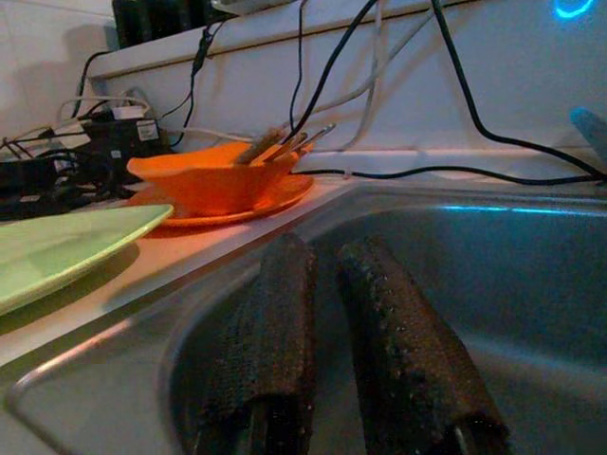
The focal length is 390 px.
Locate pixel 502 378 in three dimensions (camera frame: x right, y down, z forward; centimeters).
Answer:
(19.8, 15.3, 37.6)

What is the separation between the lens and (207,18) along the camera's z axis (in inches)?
25.78

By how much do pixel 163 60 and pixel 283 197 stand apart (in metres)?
0.42

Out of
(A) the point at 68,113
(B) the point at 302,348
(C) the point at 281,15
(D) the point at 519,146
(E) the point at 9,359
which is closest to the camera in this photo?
(B) the point at 302,348

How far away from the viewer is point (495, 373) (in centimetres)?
38.0

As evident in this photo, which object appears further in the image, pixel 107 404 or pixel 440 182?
pixel 440 182

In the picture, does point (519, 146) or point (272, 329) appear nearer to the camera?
point (272, 329)

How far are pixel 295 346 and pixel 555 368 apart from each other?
409mm

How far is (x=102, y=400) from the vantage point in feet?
0.52

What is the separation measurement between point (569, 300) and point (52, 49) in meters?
0.92

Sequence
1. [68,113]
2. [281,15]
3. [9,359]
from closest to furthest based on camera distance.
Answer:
[9,359], [281,15], [68,113]

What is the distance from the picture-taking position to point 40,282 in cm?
21.2

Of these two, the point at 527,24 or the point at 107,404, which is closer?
the point at 107,404

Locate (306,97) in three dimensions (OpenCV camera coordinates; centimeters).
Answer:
(0.6, -17.6, 52.6)

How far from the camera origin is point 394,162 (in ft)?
1.63

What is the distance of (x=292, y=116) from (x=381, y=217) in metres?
0.22

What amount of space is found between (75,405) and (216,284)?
0.11m

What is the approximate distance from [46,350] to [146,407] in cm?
7.7

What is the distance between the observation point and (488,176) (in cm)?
43.2

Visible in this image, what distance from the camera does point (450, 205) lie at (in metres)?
0.39

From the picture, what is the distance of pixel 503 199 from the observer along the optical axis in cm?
37.2

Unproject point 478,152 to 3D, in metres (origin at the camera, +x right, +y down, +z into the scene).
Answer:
(0.204, -0.084, 0.439)

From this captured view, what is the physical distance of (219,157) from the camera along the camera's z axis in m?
0.47
